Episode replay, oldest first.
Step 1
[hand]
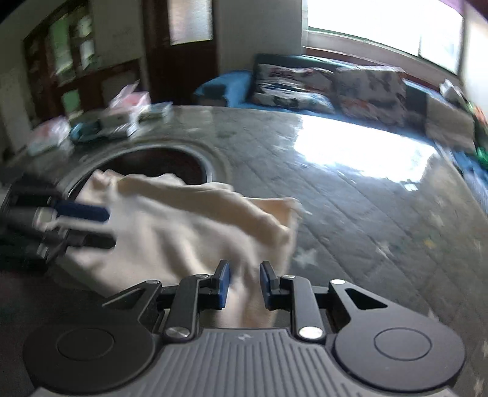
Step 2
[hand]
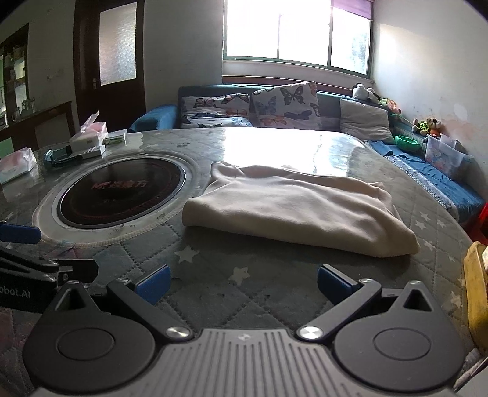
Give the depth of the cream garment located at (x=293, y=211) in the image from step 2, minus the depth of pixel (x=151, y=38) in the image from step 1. -1.54 m
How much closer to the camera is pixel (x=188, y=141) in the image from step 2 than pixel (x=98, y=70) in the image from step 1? 1.25 m
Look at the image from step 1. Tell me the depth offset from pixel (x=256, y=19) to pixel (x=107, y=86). about 0.53 m
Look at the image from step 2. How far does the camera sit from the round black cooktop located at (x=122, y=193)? about 0.33 m
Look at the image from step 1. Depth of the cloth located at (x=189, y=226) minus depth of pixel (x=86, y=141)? about -0.21 m
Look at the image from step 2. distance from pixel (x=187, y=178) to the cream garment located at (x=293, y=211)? about 0.20 m
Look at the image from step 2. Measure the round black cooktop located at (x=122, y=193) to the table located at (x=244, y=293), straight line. about 0.26 m
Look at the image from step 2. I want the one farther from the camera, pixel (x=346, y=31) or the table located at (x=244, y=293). pixel (x=346, y=31)
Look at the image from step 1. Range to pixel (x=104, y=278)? about 0.17 m
